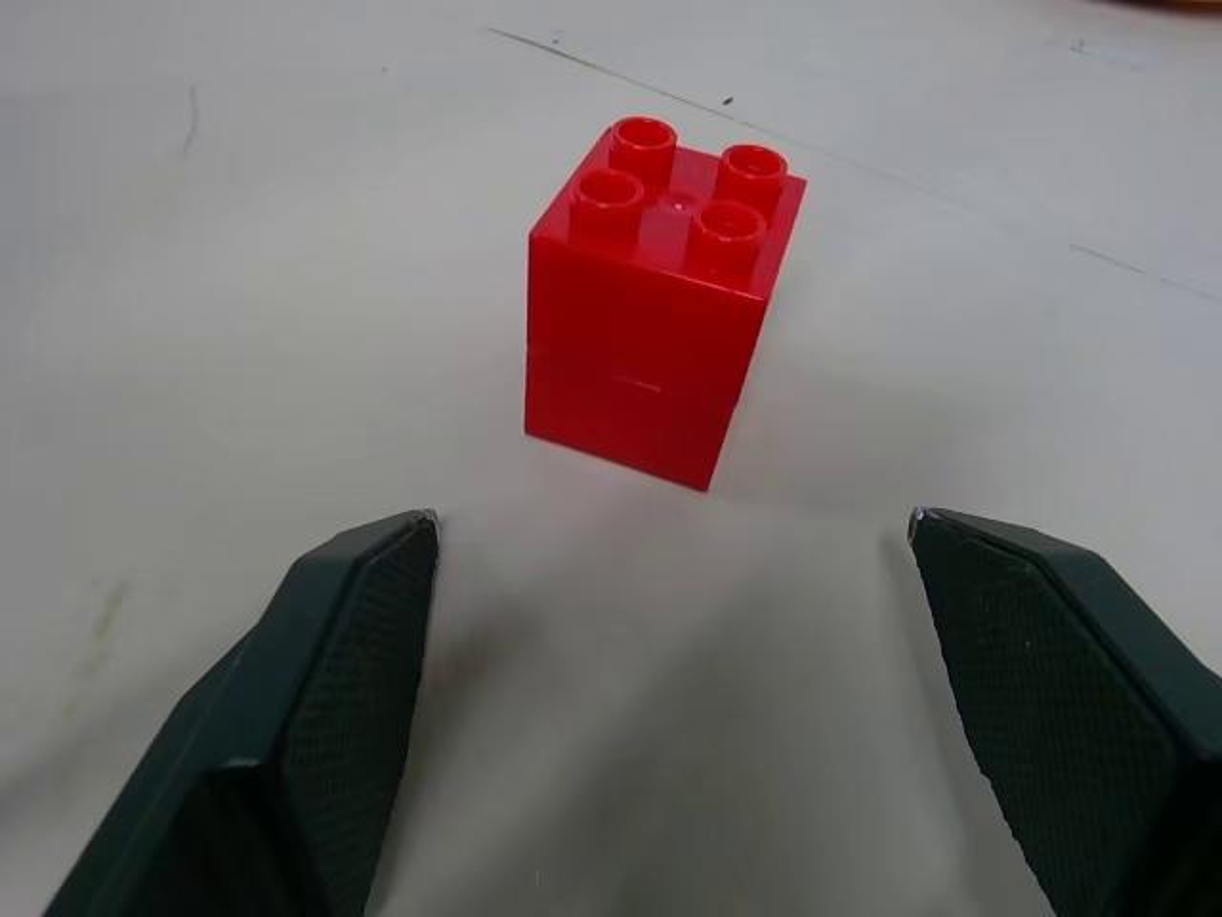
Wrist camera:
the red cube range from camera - 9 cm
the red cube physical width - 3 cm
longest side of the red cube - 5 cm
